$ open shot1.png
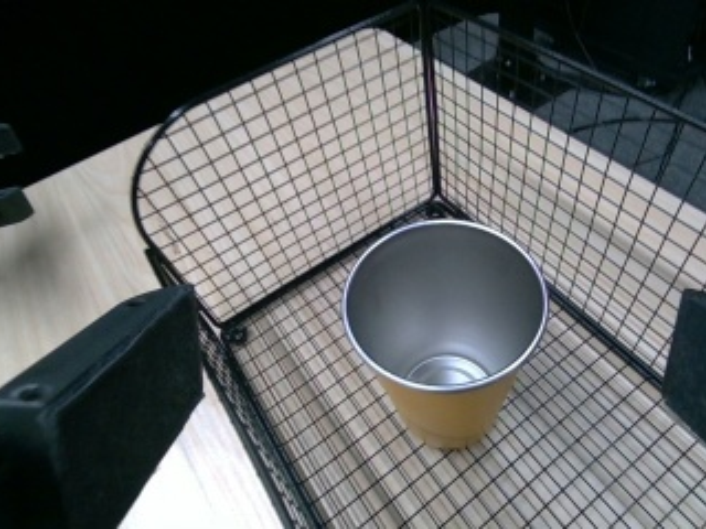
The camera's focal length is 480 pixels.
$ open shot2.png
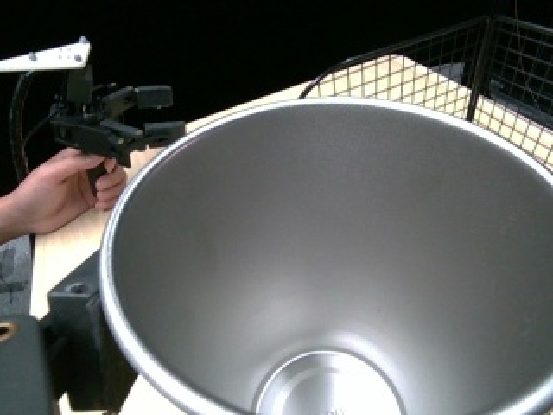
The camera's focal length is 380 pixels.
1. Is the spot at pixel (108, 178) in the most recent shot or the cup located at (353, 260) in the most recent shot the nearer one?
The cup located at (353, 260) in the most recent shot
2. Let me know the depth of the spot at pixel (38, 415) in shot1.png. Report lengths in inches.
2.2 inches
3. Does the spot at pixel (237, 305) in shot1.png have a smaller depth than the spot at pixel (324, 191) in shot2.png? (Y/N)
N
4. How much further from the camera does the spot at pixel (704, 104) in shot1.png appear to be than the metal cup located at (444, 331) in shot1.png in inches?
44.2 inches
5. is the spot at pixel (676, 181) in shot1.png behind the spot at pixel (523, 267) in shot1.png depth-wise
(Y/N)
Y
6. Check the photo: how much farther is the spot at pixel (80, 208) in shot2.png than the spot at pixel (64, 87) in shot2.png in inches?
3.5 inches
